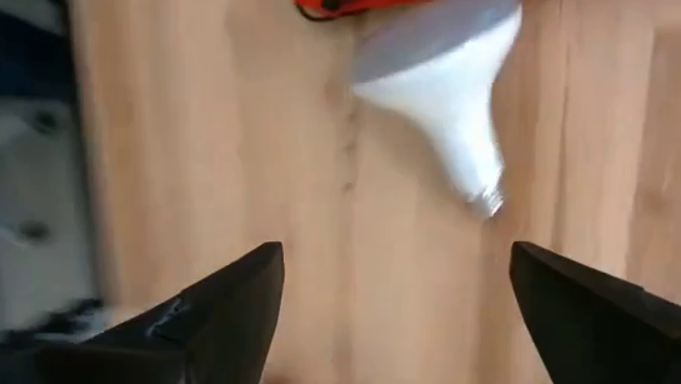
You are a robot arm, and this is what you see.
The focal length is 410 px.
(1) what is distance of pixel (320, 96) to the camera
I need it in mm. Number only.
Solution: 275
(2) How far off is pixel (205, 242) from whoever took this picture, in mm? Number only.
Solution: 325
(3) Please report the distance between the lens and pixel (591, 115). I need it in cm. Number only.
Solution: 23
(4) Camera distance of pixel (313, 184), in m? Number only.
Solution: 0.29
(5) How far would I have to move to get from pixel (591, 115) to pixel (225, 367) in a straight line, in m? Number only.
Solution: 0.24
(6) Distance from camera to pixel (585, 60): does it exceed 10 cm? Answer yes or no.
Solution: yes
